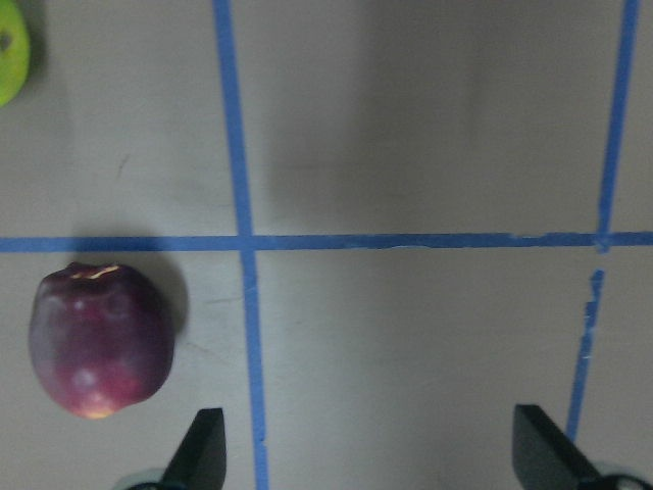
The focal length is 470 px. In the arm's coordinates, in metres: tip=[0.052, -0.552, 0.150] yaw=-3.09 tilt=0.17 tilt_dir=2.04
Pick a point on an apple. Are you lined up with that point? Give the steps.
Apple: pixel (100, 326)
Where the gripper would land: (332, 269)
Error right in the image ≈ -0.129 m
Error up in the image ≈ -0.007 m
Image right, in the arm's axes = (cos(yaw), sin(yaw)) = (cos(-3.09), sin(-3.09)) = (-0.999, -0.052)
Image up, in the arm's axes = (-sin(yaw), cos(yaw)) = (0.052, -0.999)
Move = error right * image right + error up * image up = -0.129 * (-0.999, -0.052) + (-0.007) * (0.052, -0.999) = (0.129, 0.014) m
New position = tip + move = (0.052, -0.552) + (0.129, 0.014) = (0.181, -0.538) m
Distance to move = sqrt(0.129^2 + 0.014^2) = 0.130 m
Lined up (within 0.02 m)? 0.130 >= 0.02, so no
